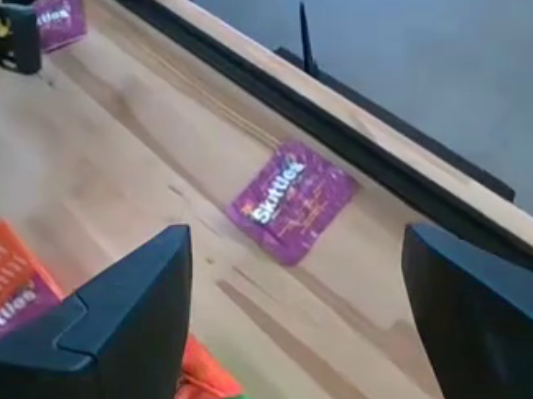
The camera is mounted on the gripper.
Along the camera's viewing axis, the purple packet at pixel <300, 192> is 42.1 cm out.
The true width of the purple packet at pixel <300, 192> is 8.5 cm.
